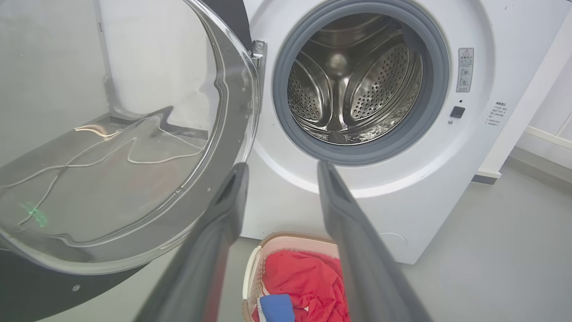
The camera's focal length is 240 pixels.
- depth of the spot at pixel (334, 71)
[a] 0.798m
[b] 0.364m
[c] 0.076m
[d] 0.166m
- a
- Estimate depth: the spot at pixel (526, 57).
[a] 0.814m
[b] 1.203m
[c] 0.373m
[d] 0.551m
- c
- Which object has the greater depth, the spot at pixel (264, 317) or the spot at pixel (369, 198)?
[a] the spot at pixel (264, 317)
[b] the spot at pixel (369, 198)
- b
